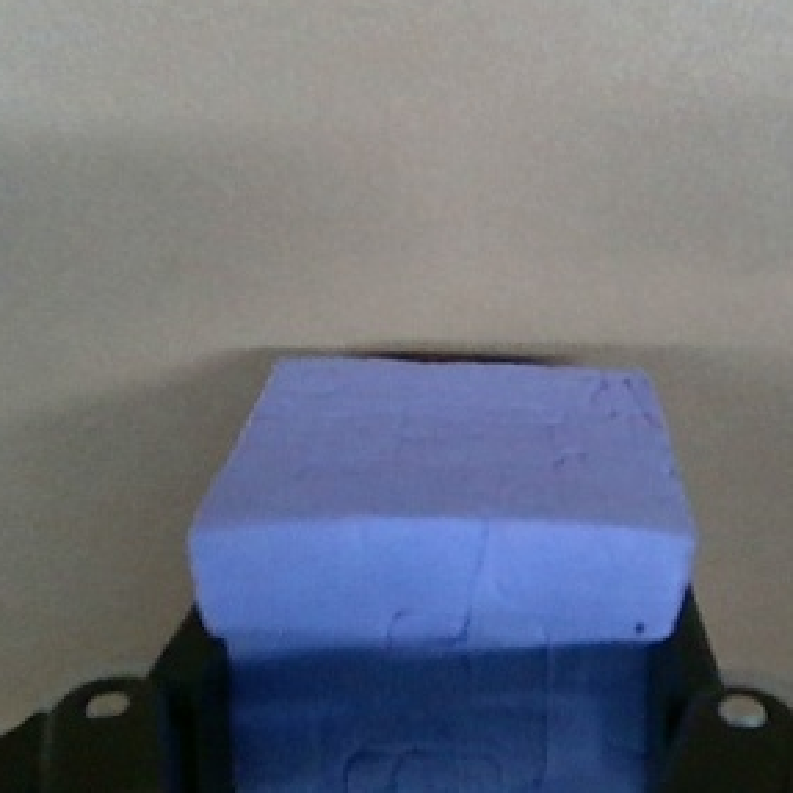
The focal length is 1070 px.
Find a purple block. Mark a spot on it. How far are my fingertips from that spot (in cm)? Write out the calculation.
Where the fingertips would meet: pixel (452, 646), depth ~ 16.4 cm
Purple block: pixel (396, 504), depth ~ 13.1 cm
Forward = object depth - fingertip depth = 13.1 - 16.4 = -3.3 cm
Right of the fingertips ~ -0.5 cm
Down from the fingertips ~ -3.0 cm
Distance = sqrt(forward**2 + right**2 + down**2) = sqrt((-3.3)**2 + (-0.5)**2 + (-3.0)**2) = 4.5 cm
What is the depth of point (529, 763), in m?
0.133
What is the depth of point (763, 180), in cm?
20.4
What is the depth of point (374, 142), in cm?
19.5
